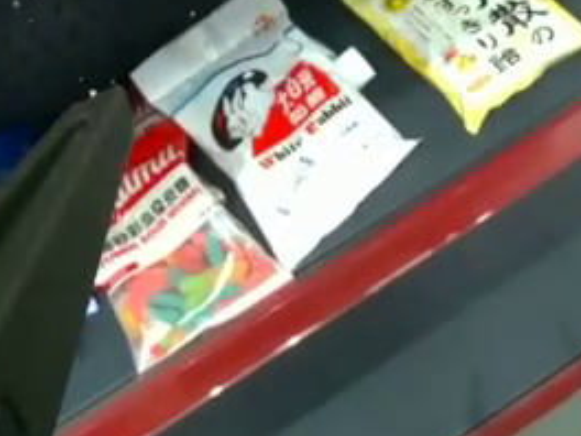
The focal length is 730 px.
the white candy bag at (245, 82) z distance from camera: 59.5 centimetres
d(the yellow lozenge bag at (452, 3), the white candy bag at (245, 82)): 18.6 centimetres
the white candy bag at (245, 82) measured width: 12.7 centimetres
